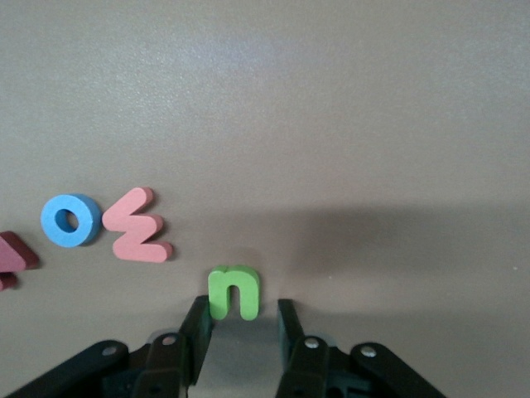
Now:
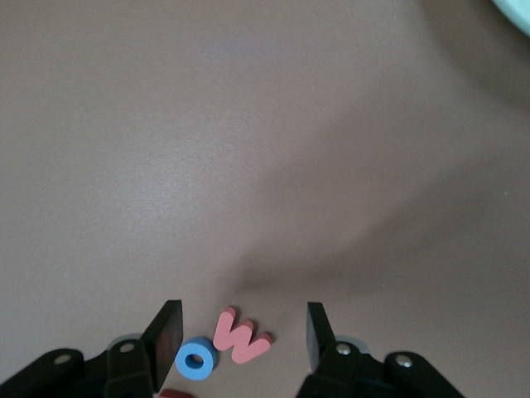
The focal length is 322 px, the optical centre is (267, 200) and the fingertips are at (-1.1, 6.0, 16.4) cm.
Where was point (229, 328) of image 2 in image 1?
[132, 210]
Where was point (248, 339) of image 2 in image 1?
[146, 237]
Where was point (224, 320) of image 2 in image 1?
[134, 198]
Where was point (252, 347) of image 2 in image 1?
[145, 248]
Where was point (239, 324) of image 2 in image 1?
[147, 214]
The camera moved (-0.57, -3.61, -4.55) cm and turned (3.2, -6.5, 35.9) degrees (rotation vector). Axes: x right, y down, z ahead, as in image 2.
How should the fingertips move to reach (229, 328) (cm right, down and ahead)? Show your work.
Match in image 1: (132, 210)
Lens distortion: small
Without the rotation = (132, 210) rotated by (-3.2, 6.5, -35.9) degrees = (205, 291)
Disparity in y = 291 - 328 = -37 px
Pixels from centre = 291 - 200 = 91 px
Depth = (focal length × move down - pixels from centre × move ahead) / disparity = (322 × (-3.61) - 91 × (-4.55)) / (-37) = (-1162.42 - (-414.05)) / (-37) = -748.37 / (-37) = 20.2 cm
Right of the camera = (x - centre x) × depth / focal length = (229 - 267) × 20.2 / 322 = -2.4 cm
Down from the camera = (y - centre y) × depth / focal length = (328 - 200) × 20.2 / 322 = 8.0 cm
Offset = (right, down, depth) - fingertips = (-2.4, 8.0, 20.2) - (-1.1, 6.0, 16.4) = (-1.3, 2.0, 3.8) cm
Is that point where the fingertips would close? no
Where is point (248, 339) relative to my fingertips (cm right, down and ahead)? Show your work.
Match in image 1: (146, 237)
Lens distortion: small
Without the rotation = (146, 237) rotated by (-3.2, 6.5, -35.9) degrees = (231, 305)
Disparity in y = 305 - 339 = -34 px
Pixels from centre = 305 - 200 = 105 px
Depth = (focal length × move down - pixels from centre × move ahead) / disparity = (322 × (-3.61) - 105 × (-4.55)) / (-34) = (-1162.42 - (-477.75)) / (-34) = -684.67 / (-34) = 20.1 cm
Right of the camera ≈ -1.1 cm
Down from the camera ≈ 8.8 cm
Offset = (right, down, depth) - fingertips = (-1.1, 8.8, 20.1) - (-1.1, 6.0, 16.4) = (0.0, 2.8, 3.7) cm
Is that point where the fingertips would close? no
